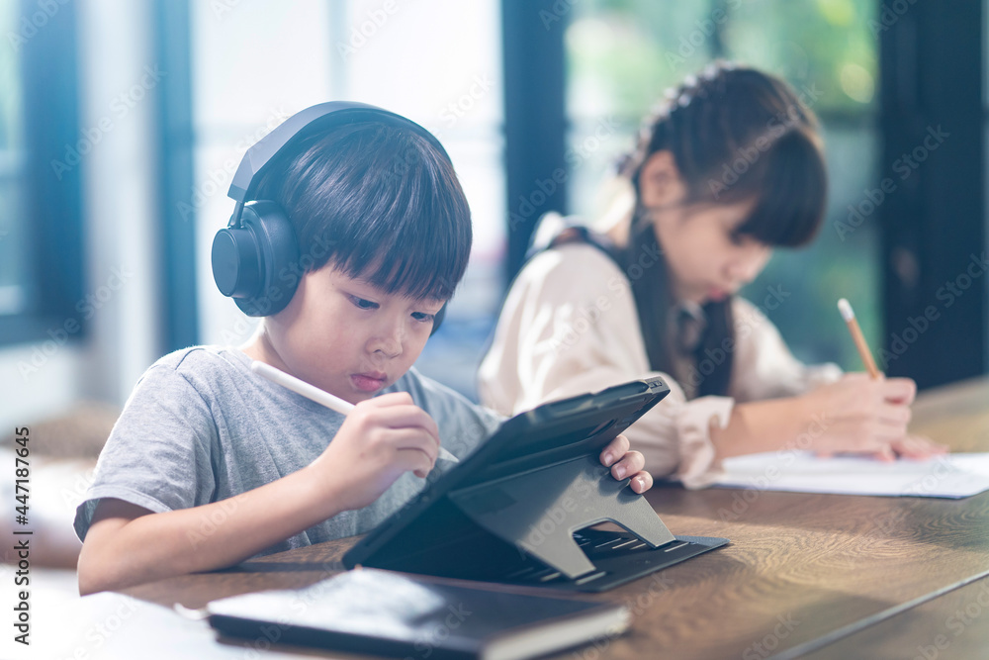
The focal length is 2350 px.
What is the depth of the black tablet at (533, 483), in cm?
152.6
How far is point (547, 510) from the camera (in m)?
1.526
